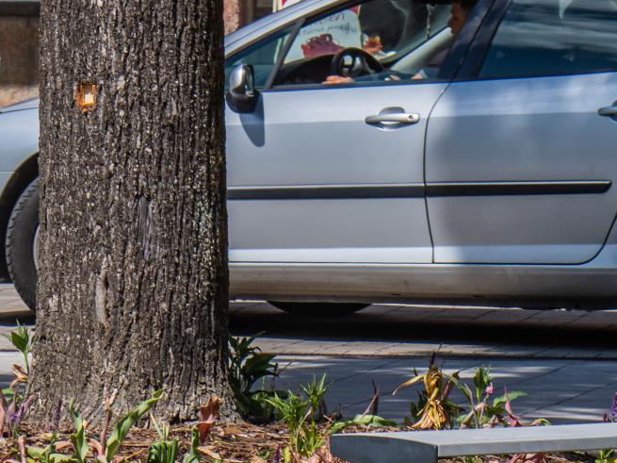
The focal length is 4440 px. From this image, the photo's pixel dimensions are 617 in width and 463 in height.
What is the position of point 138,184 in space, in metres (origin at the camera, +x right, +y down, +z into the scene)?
(-0.45, -0.12, 11.74)

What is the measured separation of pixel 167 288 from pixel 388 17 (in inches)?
308

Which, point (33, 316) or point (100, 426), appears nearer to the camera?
point (100, 426)

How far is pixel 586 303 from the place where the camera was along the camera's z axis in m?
18.2

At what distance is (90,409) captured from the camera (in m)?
11.8

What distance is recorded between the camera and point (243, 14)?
3408cm

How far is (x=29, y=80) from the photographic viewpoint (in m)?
34.8

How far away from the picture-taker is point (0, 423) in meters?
11.7

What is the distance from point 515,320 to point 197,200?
904 cm

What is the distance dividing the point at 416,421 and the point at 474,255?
19.4 feet

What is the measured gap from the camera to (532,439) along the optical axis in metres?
9.84

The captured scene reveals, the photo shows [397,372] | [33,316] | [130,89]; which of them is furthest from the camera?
[33,316]

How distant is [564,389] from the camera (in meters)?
15.7

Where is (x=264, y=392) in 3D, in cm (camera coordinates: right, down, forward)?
(-13, 46, 1268)

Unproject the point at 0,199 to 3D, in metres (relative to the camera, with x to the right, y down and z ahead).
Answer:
(-1.34, -0.14, 19.27)

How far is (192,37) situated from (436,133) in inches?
247

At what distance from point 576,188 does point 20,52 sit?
58.1ft

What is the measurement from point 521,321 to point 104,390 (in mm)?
9053

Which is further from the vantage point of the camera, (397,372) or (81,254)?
(397,372)

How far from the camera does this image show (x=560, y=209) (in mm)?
17763

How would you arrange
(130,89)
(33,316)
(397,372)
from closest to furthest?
(130,89) < (397,372) < (33,316)

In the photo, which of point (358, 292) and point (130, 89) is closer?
point (130, 89)

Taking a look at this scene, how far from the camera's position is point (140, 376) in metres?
11.8
